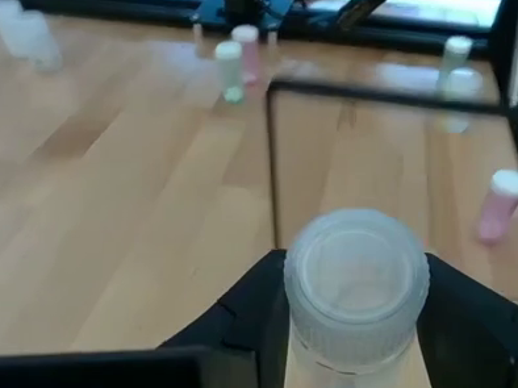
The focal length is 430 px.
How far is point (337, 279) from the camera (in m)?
0.09
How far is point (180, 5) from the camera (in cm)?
62.6
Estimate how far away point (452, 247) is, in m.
0.35
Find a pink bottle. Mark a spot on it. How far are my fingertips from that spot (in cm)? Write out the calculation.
Where the fingertips would meet: pixel (356, 280), depth ≈ 11.0 cm
Pink bottle: pixel (510, 180), depth ≈ 31.7 cm
Forward = object depth - fingertip depth = 31.7 - 11.0 = 20.7 cm
Right of the fingertips ≈ 13.5 cm
Down from the fingertips ≈ -3.8 cm
Total distance = sqrt(forward^2 + right^2 + down^2) = sqrt(20.7^2 + 13.5^2 + (-3.8)^2) = 25.0 cm
